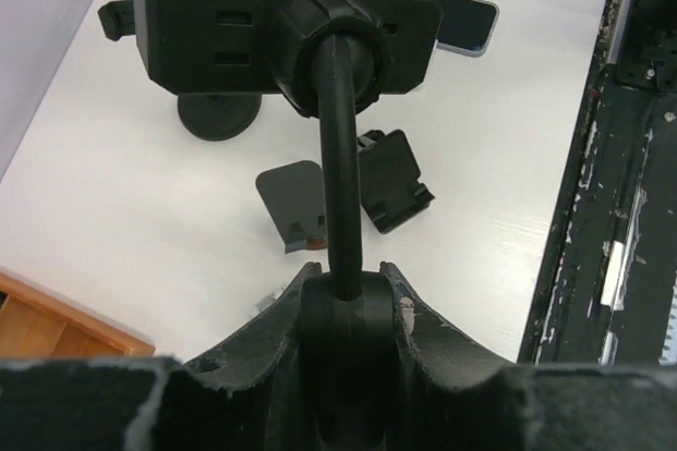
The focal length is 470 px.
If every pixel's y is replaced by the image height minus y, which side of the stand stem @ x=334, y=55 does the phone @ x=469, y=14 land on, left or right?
right
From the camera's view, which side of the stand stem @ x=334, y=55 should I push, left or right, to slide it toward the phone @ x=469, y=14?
left
